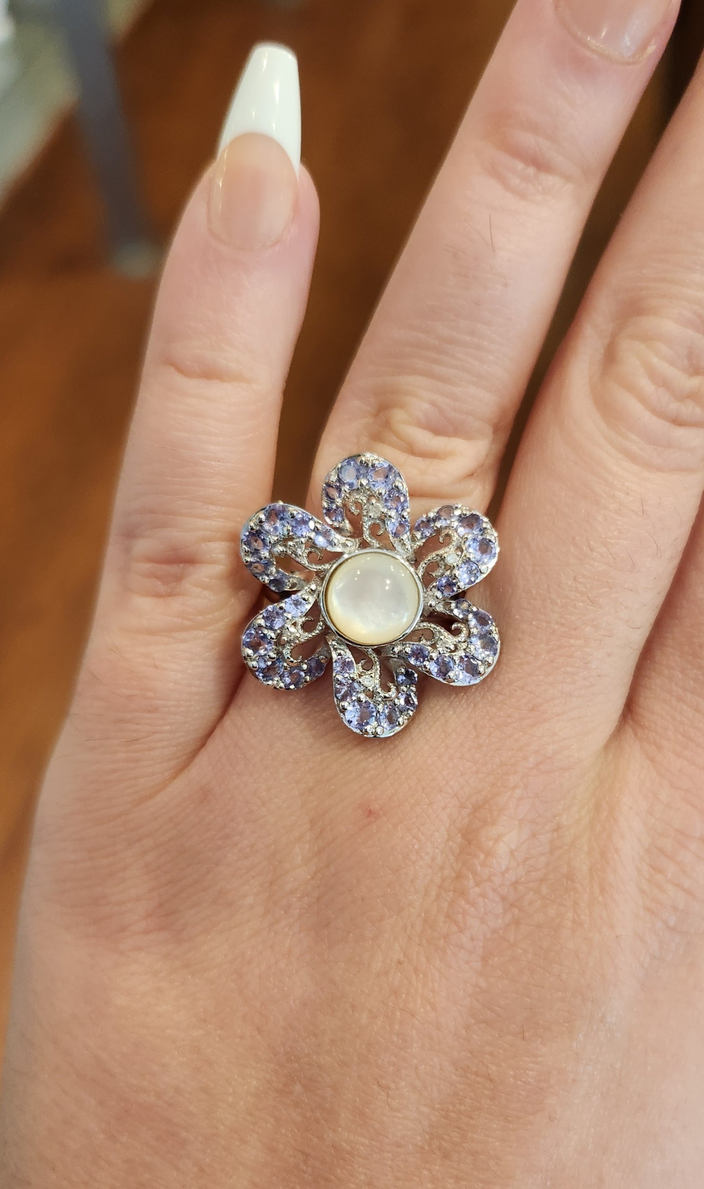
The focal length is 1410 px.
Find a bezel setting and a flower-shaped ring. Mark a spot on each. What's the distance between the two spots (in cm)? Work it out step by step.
Bezel setting: pixel (346, 562), depth ≈ 13.8 cm
Flower-shaped ring: pixel (370, 594), depth ≈ 13.6 cm
Offset in the image plane ≈ 0.4 cm
Depth offset = 13.8 - 13.6 = 0.2 cm
Straight-line distance = √(offset in the image plane² + depth offset²) = √(0.4² + 0.2²) = 0.4 cm
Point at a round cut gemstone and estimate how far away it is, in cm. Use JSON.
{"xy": [372, 598], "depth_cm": 13.6}
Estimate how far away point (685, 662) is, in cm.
14.5
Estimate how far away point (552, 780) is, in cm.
14.0
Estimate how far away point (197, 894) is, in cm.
14.4
